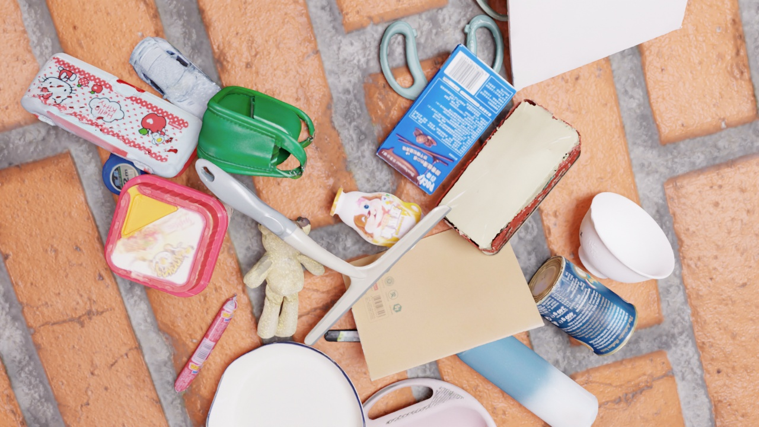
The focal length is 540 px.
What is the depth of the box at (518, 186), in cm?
61.9
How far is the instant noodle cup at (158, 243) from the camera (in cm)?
62.0
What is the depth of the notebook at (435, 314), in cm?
65.0
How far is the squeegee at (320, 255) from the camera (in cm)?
57.5
